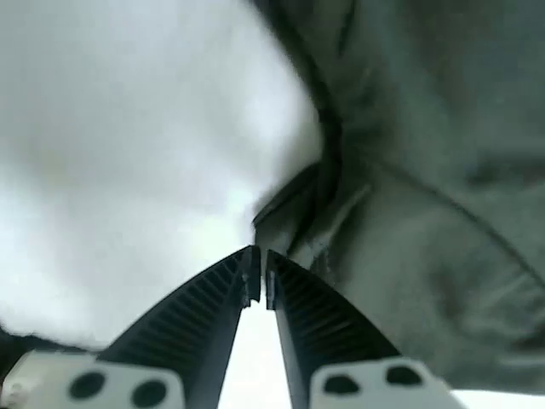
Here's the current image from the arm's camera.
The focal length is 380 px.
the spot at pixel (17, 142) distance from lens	13 cm.
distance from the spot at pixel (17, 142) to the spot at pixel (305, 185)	10 cm.
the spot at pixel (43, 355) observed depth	19 cm.
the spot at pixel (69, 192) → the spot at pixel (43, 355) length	10 cm.
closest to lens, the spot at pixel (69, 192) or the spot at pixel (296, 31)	The spot at pixel (296, 31).
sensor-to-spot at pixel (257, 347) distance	17 cm.
